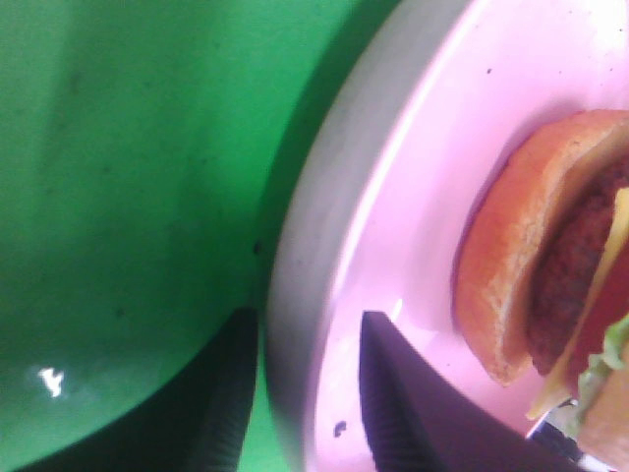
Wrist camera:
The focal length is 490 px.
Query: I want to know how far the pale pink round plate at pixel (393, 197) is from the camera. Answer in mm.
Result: Approximately 130 millimetres.
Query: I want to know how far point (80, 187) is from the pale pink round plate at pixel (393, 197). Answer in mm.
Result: Close to 78 millimetres.
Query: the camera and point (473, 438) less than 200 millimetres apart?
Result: yes
